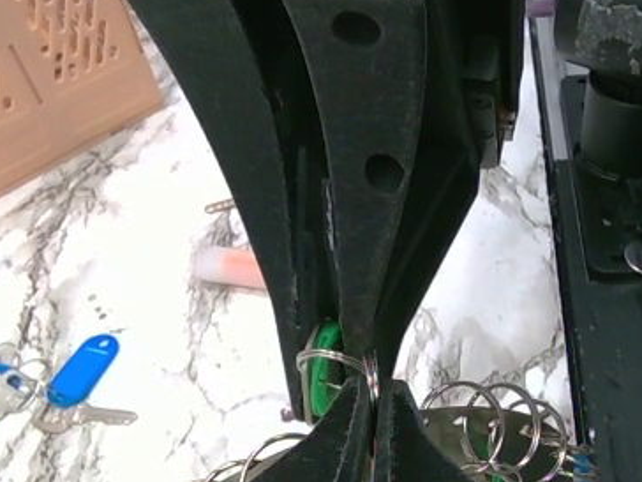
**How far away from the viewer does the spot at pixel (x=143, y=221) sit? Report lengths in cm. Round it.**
47 centimetres

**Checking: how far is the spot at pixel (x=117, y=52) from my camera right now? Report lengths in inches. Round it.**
21 inches

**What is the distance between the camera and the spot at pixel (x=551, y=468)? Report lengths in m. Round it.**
0.29 metres

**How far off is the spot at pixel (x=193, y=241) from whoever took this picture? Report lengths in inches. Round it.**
18 inches

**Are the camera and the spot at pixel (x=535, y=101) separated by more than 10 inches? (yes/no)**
yes

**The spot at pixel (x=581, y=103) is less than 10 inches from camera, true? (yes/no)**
no

